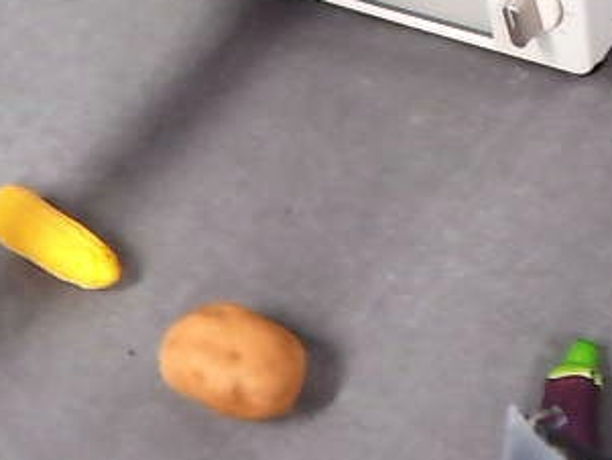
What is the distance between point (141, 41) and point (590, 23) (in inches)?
14.26

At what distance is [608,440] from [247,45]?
0.391 metres

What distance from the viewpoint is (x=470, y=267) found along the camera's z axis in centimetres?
55.3

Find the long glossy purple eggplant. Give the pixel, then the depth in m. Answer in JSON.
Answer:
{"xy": [572, 408], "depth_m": 0.464}

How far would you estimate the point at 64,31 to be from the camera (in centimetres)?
78.6

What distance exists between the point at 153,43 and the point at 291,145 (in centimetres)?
17.8

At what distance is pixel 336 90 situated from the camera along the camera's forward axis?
0.657 meters

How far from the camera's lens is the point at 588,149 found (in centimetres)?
57.3

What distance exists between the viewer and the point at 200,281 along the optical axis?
60.4cm

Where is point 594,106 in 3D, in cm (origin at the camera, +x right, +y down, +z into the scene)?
(17.4, -7.5, 58.8)

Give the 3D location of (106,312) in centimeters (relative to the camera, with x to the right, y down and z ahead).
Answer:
(-13.5, 5.6, 61.2)

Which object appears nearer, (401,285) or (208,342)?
(208,342)

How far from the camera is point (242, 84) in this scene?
0.689 meters

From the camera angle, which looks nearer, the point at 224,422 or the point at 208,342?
the point at 208,342

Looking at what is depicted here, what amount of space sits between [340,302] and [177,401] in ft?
0.387

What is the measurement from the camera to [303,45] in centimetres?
69.1

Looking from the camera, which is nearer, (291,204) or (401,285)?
(401,285)

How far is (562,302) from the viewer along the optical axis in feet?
1.727
